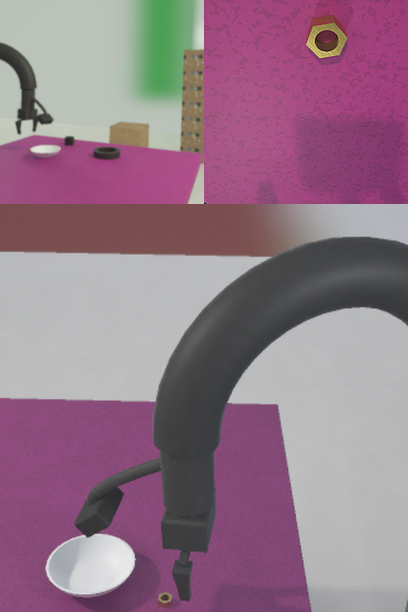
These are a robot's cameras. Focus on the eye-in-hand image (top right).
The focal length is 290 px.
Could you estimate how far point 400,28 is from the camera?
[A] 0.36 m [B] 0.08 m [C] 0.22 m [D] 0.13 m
[D]
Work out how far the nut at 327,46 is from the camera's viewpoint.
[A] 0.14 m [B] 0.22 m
[A]
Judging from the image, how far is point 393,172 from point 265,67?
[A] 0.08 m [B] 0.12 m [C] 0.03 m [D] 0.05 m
[B]
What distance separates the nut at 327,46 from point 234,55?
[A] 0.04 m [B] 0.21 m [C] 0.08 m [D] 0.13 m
[A]
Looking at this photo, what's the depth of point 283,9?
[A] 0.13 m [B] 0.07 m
[A]
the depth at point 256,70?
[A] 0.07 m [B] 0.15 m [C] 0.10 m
[B]
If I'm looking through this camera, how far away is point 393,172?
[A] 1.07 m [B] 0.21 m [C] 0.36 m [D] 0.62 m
[B]
